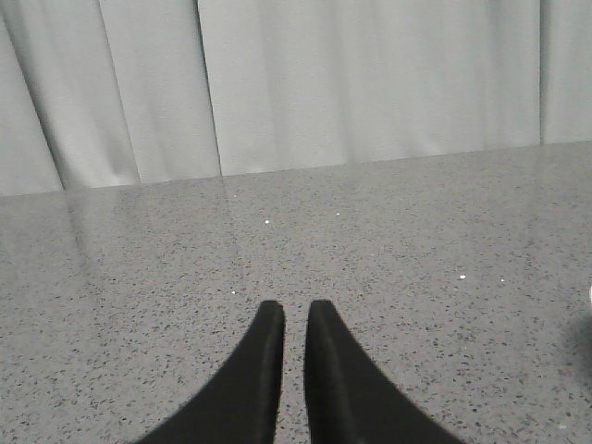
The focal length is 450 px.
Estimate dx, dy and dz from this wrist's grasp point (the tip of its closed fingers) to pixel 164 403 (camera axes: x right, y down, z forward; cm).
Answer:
(-6.9, 7.2, 12.5)

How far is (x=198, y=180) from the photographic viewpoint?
2.078ft

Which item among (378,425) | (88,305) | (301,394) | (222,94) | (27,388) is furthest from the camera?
(222,94)

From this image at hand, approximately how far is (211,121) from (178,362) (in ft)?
1.322

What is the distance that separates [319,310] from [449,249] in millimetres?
283

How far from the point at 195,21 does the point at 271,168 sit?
0.210 metres

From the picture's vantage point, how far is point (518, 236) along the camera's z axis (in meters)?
0.369

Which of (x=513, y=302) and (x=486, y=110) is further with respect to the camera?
(x=486, y=110)

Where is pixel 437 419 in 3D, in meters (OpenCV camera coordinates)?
(0.065, 0.099, 0.211)

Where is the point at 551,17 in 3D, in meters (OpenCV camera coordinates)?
(0.310, -0.227, 0.560)

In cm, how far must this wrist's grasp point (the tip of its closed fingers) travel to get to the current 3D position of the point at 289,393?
13.7

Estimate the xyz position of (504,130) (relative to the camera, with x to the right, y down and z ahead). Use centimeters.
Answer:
(27.8, -9.7, 61.5)

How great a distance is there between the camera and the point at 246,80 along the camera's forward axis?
0.590 m

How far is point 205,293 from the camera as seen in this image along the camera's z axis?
0.342 metres

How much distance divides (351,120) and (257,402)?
0.584 metres

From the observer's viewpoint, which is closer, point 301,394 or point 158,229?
point 301,394

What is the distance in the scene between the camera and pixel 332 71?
0.598m

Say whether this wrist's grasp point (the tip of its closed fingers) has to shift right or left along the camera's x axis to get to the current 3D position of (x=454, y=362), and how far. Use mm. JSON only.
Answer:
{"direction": "right", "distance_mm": 84}

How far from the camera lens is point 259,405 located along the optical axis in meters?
0.070

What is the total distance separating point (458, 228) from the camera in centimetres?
39.7

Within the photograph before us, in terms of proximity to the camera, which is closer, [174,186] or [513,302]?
[513,302]

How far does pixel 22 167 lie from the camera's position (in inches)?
25.50

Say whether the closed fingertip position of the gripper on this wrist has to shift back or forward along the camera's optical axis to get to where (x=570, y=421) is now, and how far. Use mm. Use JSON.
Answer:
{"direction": "forward", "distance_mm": 85}

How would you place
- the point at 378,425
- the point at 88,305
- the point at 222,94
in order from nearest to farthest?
the point at 378,425
the point at 88,305
the point at 222,94

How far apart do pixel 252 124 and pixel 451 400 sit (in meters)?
0.459

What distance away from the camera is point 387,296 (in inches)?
12.22

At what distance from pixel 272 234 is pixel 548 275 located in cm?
22.9
